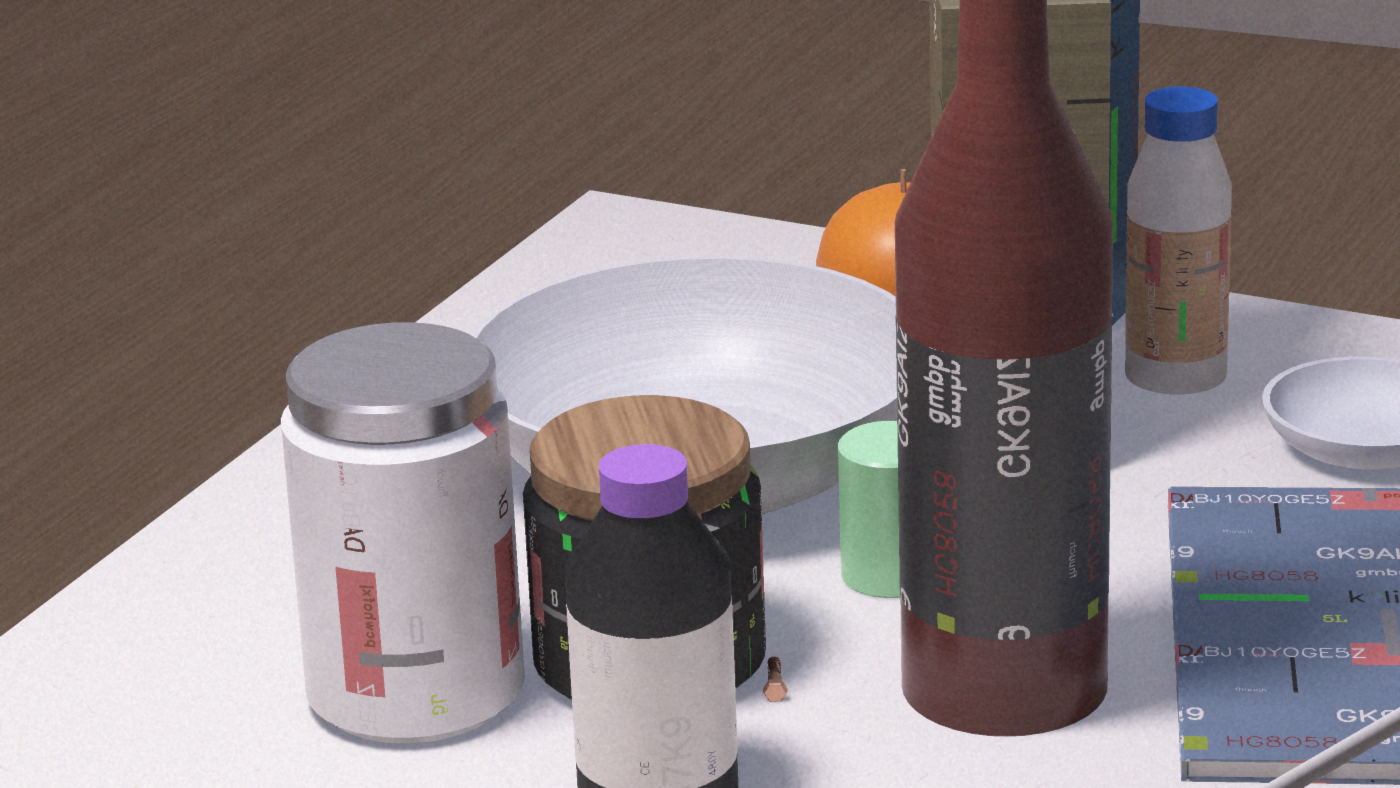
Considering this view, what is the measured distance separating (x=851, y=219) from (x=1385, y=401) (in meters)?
0.24

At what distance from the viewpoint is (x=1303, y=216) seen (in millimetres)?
3981

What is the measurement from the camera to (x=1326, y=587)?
1.45 metres

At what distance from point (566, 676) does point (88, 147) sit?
2.98 m

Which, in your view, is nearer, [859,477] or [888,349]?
[859,477]

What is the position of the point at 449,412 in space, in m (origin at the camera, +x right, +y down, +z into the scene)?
(-0.088, 0.006, 1.335)

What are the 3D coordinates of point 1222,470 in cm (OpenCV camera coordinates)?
(21.4, 3.1, 156.2)

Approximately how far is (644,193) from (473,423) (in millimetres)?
2763

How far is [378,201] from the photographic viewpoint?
4108mm

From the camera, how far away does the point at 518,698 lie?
141.4 cm

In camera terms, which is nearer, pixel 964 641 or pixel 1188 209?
pixel 964 641

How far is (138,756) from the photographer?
1.39 meters

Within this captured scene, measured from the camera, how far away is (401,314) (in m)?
3.84

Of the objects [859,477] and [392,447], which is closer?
[392,447]

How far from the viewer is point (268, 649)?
145.5 cm

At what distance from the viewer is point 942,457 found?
1337 millimetres

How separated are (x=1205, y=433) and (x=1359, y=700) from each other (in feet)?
0.79

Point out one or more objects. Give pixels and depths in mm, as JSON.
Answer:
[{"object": "bolt", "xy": [774, 681], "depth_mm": 1403}, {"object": "bowl", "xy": [711, 351], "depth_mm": 1633}]
